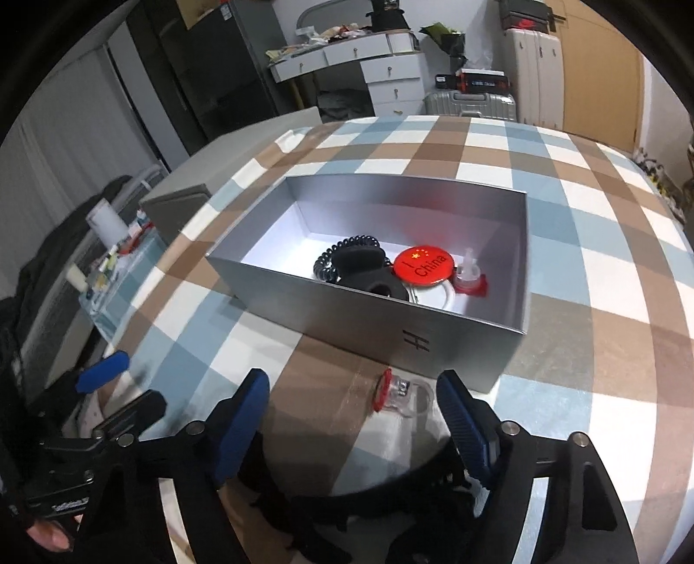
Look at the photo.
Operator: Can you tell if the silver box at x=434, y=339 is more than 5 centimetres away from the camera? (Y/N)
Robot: Y
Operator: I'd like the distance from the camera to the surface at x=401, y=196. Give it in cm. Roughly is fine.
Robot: Depth: 17 centimetres.
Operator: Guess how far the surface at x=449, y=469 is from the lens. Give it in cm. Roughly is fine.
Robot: It's roughly 10 centimetres from the lens.
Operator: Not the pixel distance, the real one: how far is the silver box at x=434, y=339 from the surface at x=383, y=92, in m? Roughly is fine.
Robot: I get 1.68 metres.
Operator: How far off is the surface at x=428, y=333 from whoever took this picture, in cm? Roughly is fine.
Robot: 10 centimetres or so.
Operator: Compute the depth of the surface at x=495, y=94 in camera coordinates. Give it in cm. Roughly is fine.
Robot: Approximately 85 centimetres.
